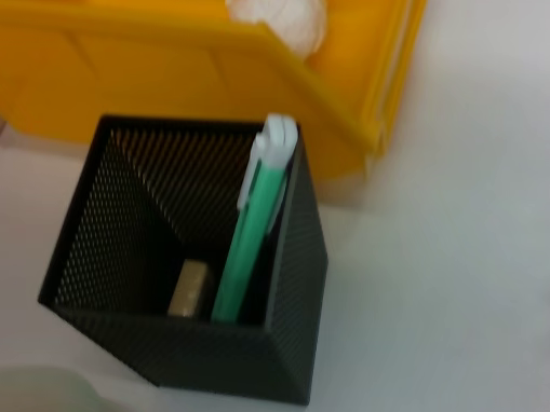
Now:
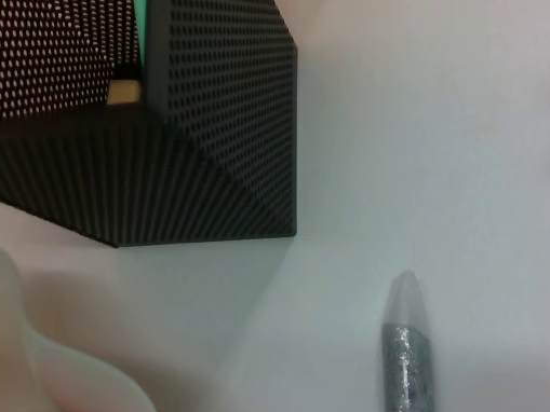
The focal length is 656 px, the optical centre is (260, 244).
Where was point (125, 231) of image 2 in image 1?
[178, 379]
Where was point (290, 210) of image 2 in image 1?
[308, 386]
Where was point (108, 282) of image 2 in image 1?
out of view
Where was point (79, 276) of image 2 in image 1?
[123, 405]
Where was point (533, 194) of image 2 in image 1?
[491, 410]
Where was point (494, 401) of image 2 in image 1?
out of view
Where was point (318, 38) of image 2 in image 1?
[345, 255]
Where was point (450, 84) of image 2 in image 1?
[438, 313]
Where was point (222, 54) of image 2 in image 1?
[296, 281]
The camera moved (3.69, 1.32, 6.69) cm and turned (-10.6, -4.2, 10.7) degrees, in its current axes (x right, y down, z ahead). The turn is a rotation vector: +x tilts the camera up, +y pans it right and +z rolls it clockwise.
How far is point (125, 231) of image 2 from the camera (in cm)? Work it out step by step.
Same point in image 1: (178, 379)
Lens distortion: small
With the camera's turn undone = (178, 379) rotated by (10.6, 4.2, -10.7) degrees = (242, 264)
Parallax in x = 242 − 125 = 117 px
Pixels from centre = 242 − 260 = -18 px
Depth = (focal length × move right − pixels from centre × move ahead) ÷ parallax = (656 × 3.69 − (-18) × 6.69) ÷ 117 = (2420.64 − (-120.42)) ÷ 117 = 2541.06 ÷ 117 = 21.7 cm
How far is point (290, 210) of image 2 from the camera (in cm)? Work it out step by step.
Same point in image 1: (308, 386)
Lens distortion: small
With the camera's turn undone = (308, 386) rotated by (10.6, 4.2, -10.7) degrees = (369, 248)
Parallax in x = 369 − 290 = 79 px
Pixels from centre = 369 − 260 = 109 px
Depth = (focal length × move right − pixels from centre × move ahead) ÷ parallax = (656 × 3.69 − 109 × 6.69) ÷ 79 = (2420.64 − 729.21) ÷ 79 = 1691.43 ÷ 79 = 21.4 cm
